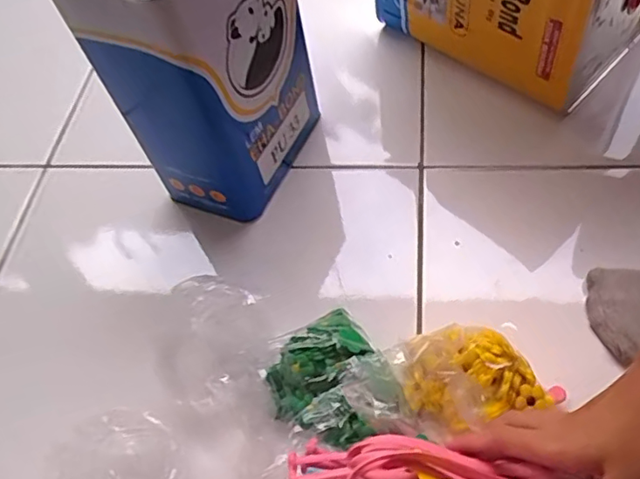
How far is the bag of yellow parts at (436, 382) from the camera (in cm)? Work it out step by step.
Edge pixels: (353, 409), (526, 359)
True span ≈ 13.4 cm
Apparent span = √((526 − 353)² + (409 − 359)²) = 180 px
Focal length ≈ 560 px
Distance = focal length × true span / apparent span = 560 × 13.4 / 180 = 41.7 cm
